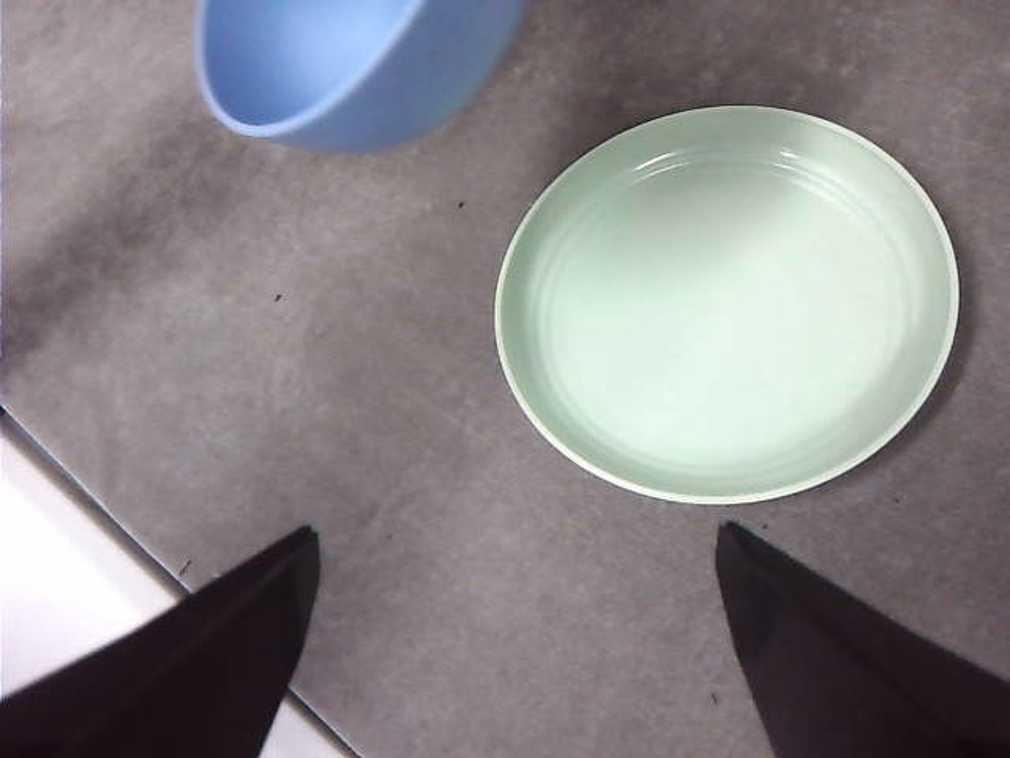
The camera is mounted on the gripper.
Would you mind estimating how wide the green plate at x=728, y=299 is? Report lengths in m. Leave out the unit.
0.200
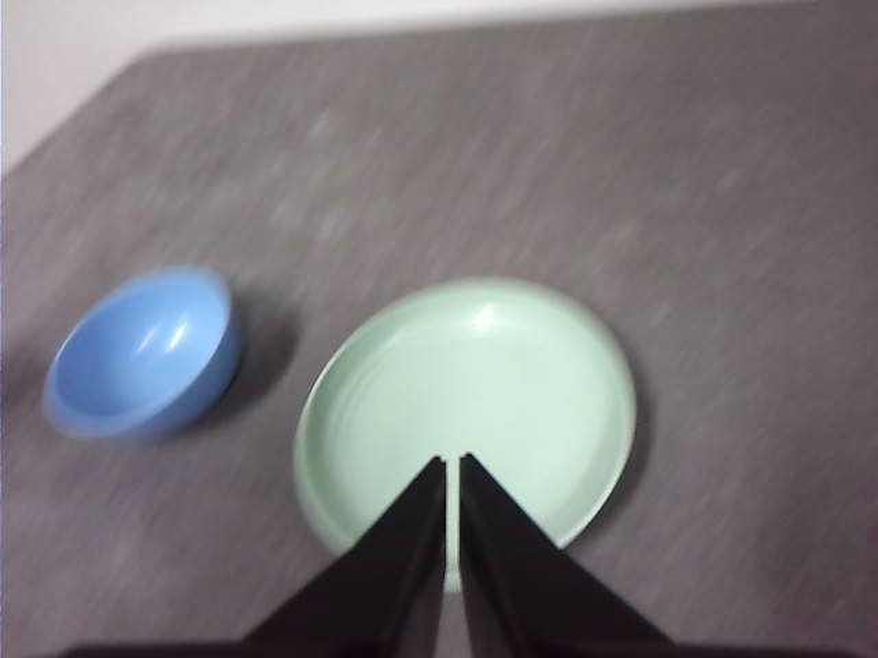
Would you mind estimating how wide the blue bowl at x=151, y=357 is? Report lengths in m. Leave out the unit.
0.134
